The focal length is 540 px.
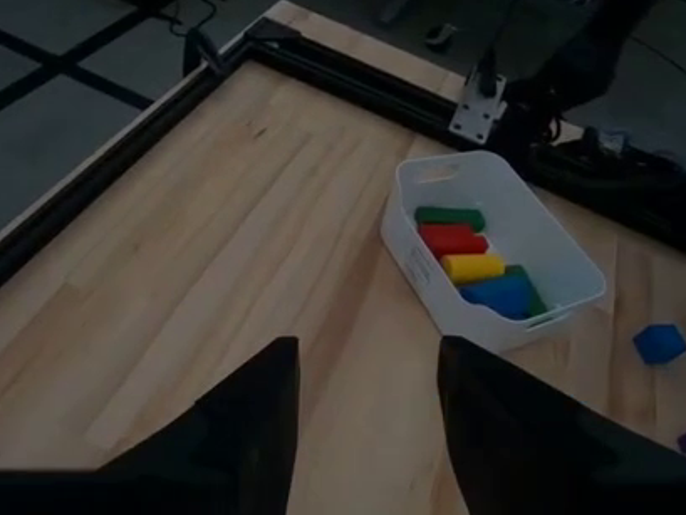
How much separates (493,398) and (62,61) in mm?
2348

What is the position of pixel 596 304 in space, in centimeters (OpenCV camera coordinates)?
(27.8, 5.2, 60.2)

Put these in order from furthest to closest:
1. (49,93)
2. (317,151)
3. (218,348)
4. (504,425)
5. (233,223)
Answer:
(49,93) → (317,151) → (233,223) → (218,348) → (504,425)

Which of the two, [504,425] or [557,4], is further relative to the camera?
[557,4]

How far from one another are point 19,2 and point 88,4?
26.3 cm

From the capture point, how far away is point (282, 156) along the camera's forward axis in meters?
0.629

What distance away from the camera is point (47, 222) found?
0.476 metres

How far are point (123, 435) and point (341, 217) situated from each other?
31.0cm

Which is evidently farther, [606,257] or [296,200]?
[606,257]

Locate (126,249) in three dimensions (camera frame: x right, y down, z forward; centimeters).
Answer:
(-19.8, -0.8, 49.1)

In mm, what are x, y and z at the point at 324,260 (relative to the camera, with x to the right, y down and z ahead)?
(-19, 4, 542)

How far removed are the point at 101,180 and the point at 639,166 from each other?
27.12 inches

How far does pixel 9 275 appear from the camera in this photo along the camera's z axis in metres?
0.441

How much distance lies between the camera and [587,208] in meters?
0.711

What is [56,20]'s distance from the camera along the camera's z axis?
216.7 cm

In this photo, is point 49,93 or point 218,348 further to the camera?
point 49,93

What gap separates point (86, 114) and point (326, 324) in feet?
5.660

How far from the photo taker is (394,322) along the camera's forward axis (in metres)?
0.515

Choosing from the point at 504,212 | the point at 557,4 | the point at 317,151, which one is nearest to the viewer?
the point at 504,212

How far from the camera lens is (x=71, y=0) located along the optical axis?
229.1 cm

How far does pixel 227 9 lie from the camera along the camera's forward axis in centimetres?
255.8

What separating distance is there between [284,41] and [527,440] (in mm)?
765

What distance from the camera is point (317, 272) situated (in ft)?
1.739
